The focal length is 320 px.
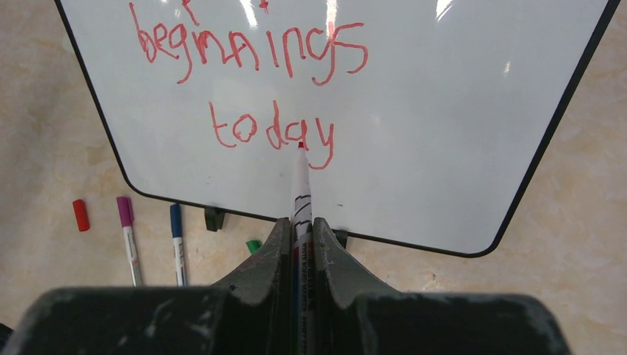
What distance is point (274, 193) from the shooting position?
1.111 ft

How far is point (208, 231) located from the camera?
15.50 inches

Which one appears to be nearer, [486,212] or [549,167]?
[486,212]

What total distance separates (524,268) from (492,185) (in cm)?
13.3

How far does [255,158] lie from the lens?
320mm

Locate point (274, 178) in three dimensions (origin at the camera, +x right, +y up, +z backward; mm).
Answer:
(-40, 1, -327)

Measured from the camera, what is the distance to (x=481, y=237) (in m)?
0.302

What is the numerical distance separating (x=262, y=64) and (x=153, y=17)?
10.0 centimetres

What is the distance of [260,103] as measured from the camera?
0.930 ft

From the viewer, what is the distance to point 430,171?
10.95 inches

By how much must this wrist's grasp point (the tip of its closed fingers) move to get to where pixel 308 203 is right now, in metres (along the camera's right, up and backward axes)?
(0.002, 0.010, 0.006)

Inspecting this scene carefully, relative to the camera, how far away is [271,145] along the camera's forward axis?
30.5 cm

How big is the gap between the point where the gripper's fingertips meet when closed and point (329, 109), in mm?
146

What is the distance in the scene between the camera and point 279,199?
343mm

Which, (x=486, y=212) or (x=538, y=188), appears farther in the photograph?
(x=538, y=188)

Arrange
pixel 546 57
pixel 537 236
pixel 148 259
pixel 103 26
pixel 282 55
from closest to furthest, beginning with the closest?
pixel 546 57 < pixel 282 55 < pixel 103 26 < pixel 537 236 < pixel 148 259

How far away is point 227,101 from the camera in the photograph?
0.291m

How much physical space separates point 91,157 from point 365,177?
1.262 feet

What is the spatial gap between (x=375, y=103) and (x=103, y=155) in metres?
0.385

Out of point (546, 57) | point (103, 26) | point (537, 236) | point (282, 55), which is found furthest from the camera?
point (537, 236)

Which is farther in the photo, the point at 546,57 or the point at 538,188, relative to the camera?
the point at 538,188

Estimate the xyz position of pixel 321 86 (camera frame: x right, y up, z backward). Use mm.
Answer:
(6, 76, -261)

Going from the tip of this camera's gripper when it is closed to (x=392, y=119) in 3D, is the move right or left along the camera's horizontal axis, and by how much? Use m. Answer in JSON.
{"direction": "right", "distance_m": 0.068}

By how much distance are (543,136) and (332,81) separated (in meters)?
0.165

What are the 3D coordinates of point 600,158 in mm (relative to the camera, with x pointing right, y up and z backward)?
(314, 23, -346)

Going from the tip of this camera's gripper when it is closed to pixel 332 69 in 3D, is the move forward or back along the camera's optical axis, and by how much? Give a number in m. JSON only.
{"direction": "forward", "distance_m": 0.102}

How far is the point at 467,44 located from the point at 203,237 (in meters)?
0.341
